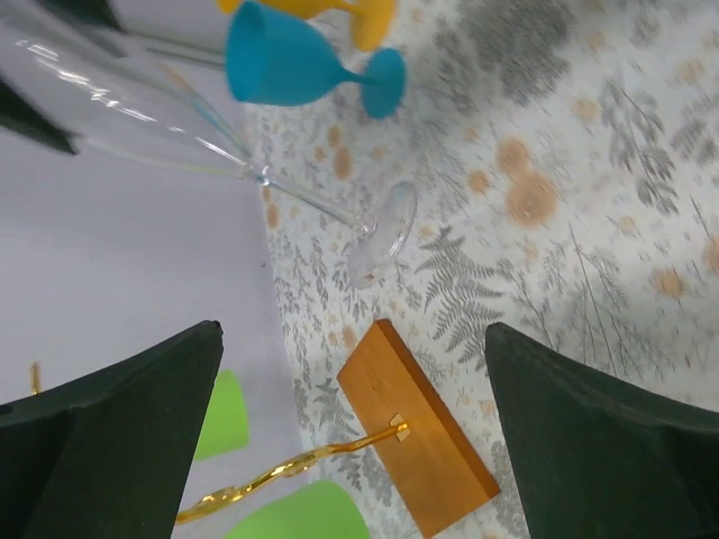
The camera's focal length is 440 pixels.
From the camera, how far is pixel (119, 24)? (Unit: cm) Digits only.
19.7
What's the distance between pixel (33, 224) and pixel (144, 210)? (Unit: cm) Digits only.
13.7
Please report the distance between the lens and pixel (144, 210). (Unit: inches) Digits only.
25.4
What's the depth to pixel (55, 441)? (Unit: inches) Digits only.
2.7
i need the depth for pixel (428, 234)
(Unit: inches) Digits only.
17.8
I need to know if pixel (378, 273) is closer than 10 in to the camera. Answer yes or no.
No
